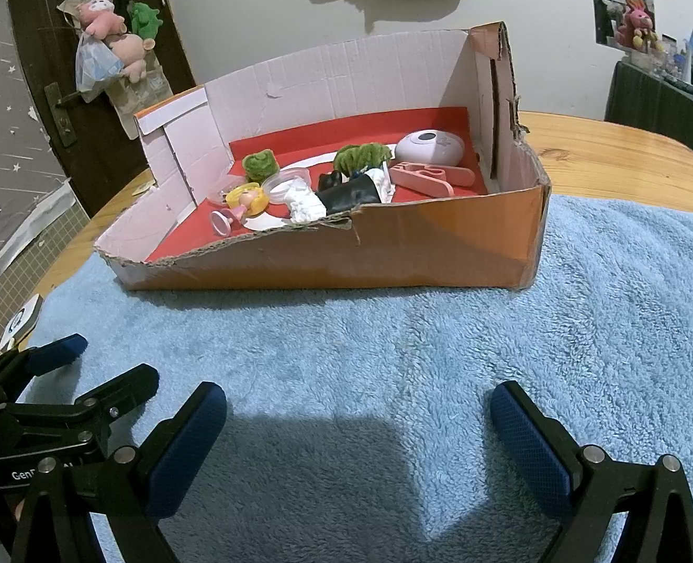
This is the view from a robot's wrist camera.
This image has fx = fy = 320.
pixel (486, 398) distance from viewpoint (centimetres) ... 10.7
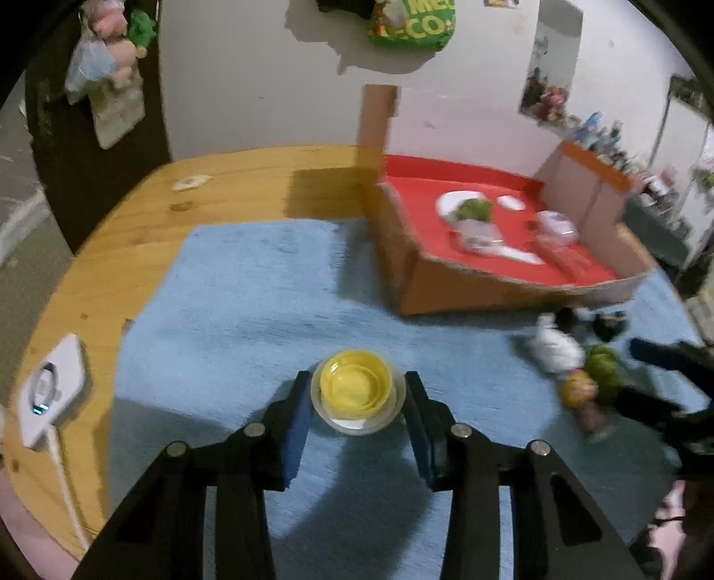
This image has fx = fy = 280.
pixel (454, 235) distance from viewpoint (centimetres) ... 21.9
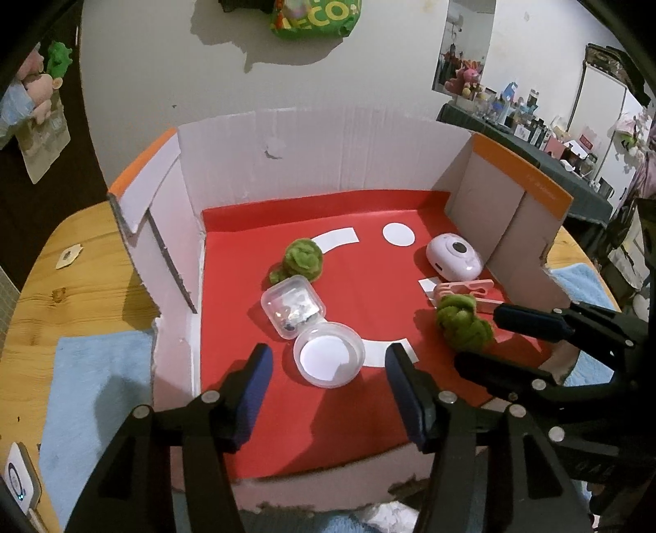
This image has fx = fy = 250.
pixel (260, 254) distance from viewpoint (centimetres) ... 20.3
